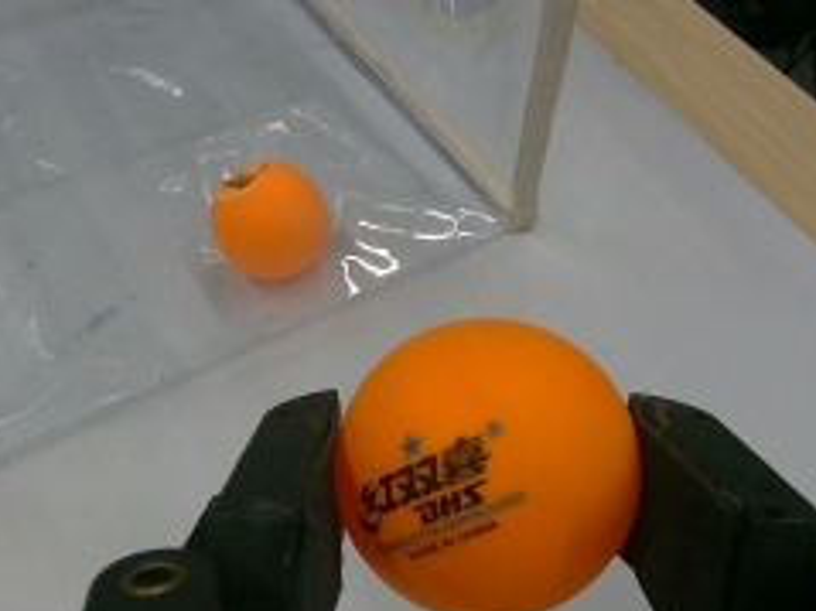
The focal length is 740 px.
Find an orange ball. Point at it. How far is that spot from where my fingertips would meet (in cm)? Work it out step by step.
Where the fingertips would meet: at (480, 451), depth ≈ 11.2 cm
Orange ball: at (486, 465), depth ≈ 6.8 cm
Ahead = object depth - fingertip depth = 6.8 - 11.2 = -4.4 cm
Right of the fingertips ≈ -0.3 cm
Down from the fingertips ≈ -0.1 cm
Straight-line distance = sqrt(ahead^2 + right^2 + down^2) = sqrt((-4.4)^2 + (-0.3)^2 + (-0.1)^2) = 4.4 cm
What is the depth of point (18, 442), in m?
0.232
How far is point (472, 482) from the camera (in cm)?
6.8
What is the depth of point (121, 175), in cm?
28.7
